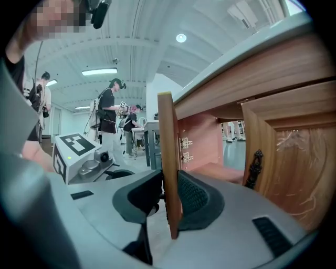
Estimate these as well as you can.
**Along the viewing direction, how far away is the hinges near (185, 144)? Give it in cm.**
38.1 centimeters from the camera.

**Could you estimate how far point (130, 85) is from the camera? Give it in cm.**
The depth is 303.3 centimeters.

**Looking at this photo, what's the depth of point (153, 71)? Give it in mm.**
About 2312 millimeters from the camera.

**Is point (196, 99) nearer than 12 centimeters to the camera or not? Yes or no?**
no

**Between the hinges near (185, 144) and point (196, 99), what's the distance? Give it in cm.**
About 22.4 centimeters.

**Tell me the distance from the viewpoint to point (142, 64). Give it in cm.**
The depth is 218.0 centimeters.

